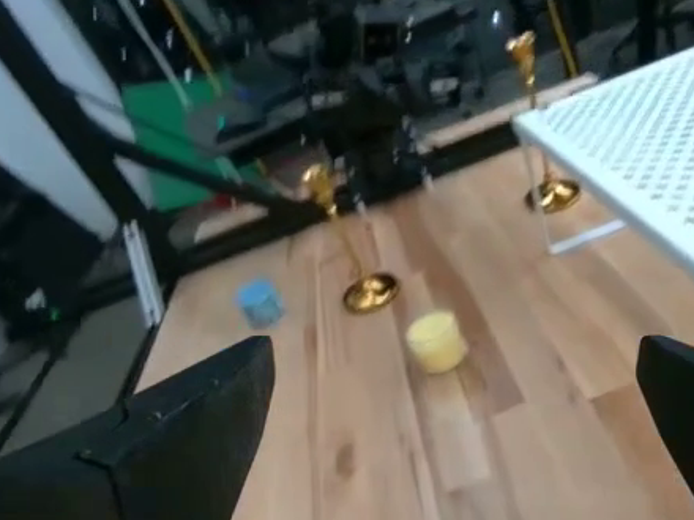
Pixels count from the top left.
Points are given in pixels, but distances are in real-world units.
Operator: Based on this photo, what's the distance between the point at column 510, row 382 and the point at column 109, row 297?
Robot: 67.3 cm
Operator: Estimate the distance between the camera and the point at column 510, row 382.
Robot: 40.9 cm
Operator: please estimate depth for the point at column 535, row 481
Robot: 33.4 cm
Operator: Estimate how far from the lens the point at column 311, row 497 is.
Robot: 40.2 cm
